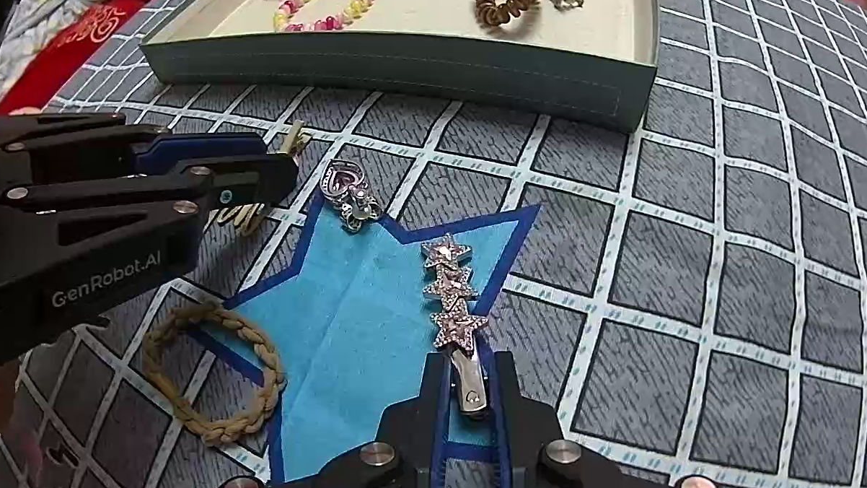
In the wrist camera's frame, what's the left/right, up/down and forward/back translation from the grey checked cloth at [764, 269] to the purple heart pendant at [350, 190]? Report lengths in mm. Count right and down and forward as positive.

(-155, -30, +25)

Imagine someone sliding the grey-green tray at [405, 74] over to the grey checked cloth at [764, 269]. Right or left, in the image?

right

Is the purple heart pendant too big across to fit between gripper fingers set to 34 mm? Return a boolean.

False

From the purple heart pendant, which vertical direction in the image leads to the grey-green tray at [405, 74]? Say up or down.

up

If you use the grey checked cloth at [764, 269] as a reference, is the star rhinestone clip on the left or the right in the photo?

left

